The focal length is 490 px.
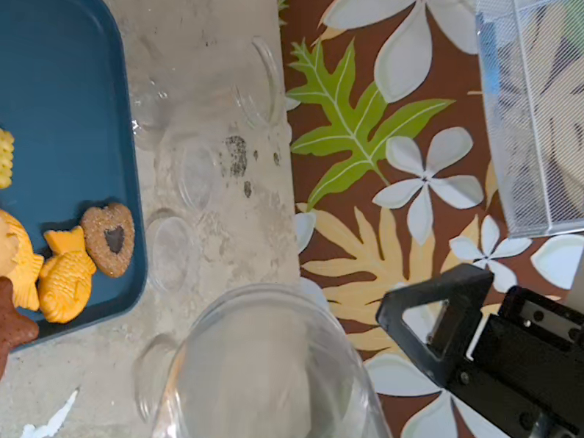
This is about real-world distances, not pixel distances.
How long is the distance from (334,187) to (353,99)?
122mm

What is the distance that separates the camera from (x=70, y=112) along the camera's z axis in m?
0.342

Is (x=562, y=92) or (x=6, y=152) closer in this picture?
(x=6, y=152)

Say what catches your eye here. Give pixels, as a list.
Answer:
- jar (265,418)

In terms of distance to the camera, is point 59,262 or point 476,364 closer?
point 476,364

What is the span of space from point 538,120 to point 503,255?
165mm

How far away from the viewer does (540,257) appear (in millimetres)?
650

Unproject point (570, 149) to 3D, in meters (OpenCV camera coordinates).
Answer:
(0.340, -0.076, 0.634)

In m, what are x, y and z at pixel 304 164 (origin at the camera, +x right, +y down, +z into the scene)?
(0.017, -0.076, 0.782)

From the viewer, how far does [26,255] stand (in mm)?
281

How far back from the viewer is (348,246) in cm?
75.7

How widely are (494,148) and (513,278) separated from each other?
16.9cm

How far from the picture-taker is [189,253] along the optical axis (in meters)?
0.464

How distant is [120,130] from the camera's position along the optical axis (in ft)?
1.249

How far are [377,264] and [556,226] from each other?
0.236m

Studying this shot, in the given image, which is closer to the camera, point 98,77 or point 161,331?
point 98,77

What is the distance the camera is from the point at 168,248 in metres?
0.435

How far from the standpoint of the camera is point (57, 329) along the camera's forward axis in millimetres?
306
